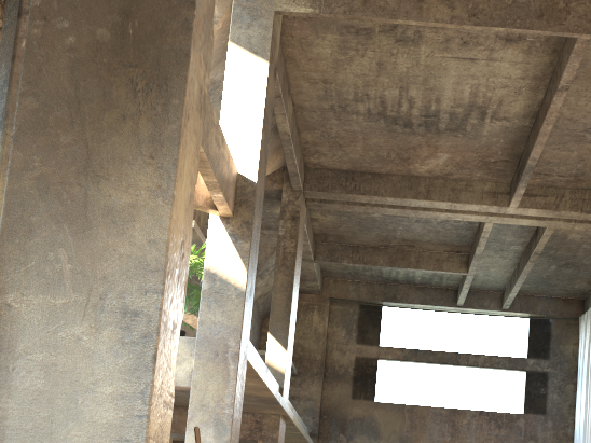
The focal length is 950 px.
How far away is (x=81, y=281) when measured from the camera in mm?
6174

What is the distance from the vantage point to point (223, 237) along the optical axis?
13.5 metres

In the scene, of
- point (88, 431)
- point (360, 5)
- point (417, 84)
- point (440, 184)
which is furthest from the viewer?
point (440, 184)

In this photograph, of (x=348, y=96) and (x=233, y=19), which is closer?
(x=233, y=19)

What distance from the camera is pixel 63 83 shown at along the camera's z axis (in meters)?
6.61

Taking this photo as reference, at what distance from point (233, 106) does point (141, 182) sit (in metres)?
7.83

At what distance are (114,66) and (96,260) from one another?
1.31 meters

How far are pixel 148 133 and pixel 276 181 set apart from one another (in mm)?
15080

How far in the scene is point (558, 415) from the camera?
2852 centimetres

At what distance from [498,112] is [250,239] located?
6660mm

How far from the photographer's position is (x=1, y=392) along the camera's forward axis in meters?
5.99

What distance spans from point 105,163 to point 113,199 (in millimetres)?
253

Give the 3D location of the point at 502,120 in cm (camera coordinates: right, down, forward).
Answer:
(387, -187, 1820)

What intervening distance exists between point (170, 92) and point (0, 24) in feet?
10.1

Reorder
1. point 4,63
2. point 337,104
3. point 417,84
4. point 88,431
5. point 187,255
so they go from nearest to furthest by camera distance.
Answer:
1. point 88,431
2. point 187,255
3. point 4,63
4. point 417,84
5. point 337,104

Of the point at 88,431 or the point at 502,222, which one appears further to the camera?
the point at 502,222

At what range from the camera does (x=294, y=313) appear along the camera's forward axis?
21341 mm

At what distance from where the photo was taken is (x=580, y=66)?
16001 millimetres

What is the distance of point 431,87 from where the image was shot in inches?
683

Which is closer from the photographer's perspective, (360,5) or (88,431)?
(88,431)

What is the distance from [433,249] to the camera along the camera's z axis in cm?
2616

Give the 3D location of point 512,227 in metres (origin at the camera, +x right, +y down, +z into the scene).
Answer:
(5.42, 0.14, 23.77)

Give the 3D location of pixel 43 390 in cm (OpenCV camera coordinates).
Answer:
(-157, 105, 597)
